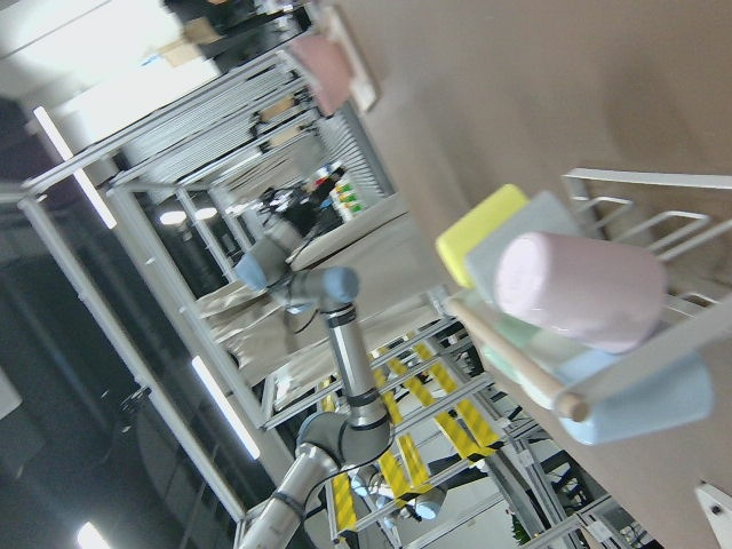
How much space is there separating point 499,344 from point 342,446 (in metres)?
0.683

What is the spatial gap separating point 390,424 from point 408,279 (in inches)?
47.86

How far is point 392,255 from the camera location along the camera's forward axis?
7.180ft

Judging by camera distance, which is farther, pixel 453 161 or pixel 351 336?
pixel 351 336

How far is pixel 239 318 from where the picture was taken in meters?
2.150

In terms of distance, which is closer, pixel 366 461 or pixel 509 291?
pixel 509 291

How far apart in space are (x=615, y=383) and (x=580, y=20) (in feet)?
0.886

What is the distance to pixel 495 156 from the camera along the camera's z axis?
70.4 cm

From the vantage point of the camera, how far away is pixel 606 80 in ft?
1.328

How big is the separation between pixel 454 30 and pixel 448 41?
1.47 inches

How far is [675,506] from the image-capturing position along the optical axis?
2.495 feet

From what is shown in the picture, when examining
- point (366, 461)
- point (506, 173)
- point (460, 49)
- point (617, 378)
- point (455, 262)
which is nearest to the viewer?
point (617, 378)

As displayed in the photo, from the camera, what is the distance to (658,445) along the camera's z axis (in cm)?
70.4

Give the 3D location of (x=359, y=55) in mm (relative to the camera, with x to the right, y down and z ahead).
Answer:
(-17, -469, 1142)

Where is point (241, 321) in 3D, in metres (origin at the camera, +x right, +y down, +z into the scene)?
(-0.508, 0.199, 2.143)

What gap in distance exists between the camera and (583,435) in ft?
1.153

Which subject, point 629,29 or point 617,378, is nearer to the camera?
point 617,378

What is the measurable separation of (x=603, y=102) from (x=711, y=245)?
0.138 metres

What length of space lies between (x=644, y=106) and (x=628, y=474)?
0.741 metres

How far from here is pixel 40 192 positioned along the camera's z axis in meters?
1.491

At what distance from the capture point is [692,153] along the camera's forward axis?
36.0cm

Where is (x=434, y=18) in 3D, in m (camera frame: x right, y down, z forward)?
(0.082, -0.315, 0.655)

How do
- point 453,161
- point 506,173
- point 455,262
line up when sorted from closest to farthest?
point 455,262 < point 506,173 < point 453,161
